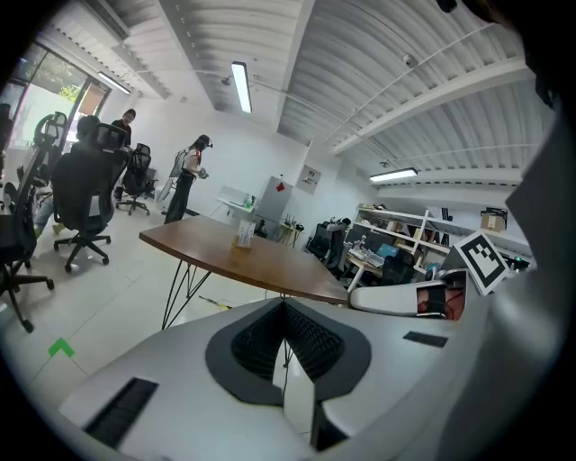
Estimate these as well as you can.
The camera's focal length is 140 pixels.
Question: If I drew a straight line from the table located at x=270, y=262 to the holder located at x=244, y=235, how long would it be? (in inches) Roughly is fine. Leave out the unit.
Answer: 8

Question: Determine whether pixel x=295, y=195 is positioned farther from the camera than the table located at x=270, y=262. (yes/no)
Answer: yes

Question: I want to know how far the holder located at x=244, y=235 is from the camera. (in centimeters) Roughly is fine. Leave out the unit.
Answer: 71

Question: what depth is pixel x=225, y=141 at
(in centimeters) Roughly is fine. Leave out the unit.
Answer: 281

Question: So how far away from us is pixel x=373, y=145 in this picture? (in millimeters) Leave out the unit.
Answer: 2294

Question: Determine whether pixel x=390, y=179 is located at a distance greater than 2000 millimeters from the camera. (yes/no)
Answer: yes

